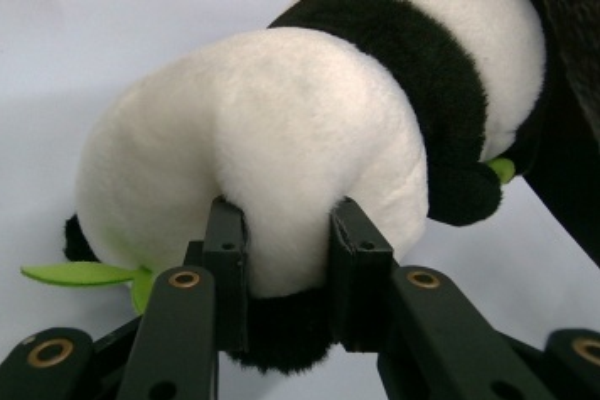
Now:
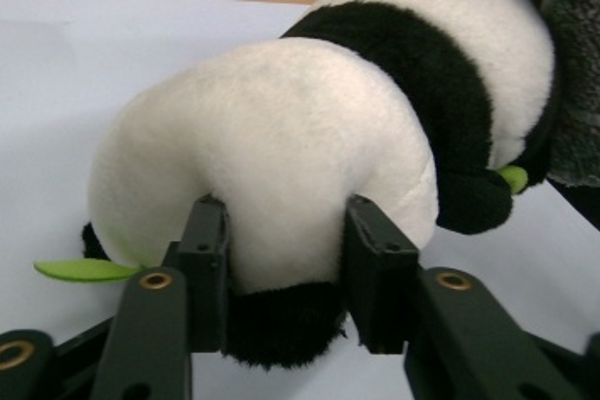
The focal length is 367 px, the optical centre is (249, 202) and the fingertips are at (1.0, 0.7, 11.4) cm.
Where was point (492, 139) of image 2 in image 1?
[486, 133]
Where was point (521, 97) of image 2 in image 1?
[515, 91]
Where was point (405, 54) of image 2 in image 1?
[403, 48]
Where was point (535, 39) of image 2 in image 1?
[528, 33]
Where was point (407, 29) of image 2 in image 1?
[404, 21]
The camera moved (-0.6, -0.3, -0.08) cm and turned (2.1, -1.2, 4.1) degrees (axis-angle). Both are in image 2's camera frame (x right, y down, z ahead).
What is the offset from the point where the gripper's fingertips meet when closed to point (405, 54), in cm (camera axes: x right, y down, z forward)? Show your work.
Same point in image 1: (403, 48)
Lens distortion: small
With the camera's turn undone = (403, 48) rotated by (-2.1, 1.2, -4.1) degrees = (399, 52)
Shift in x = 399 - 405 = -6 px, too small to triangulate
Depth ≈ 14.3 cm
Right of the camera = (x - centre x) · depth / focal length = (405 - 249) · 14.3 / 367 = 6.1 cm
Down from the camera = (y - centre y) · depth / focal length = (54 - 202) · 14.3 / 367 = -5.8 cm
Offset = (right, down, depth) - fingertips = (6.1, -5.8, 14.3) - (1.0, 0.7, 11.4) = (5.1, -6.5, 2.9) cm
Is that point where the fingertips would close? no
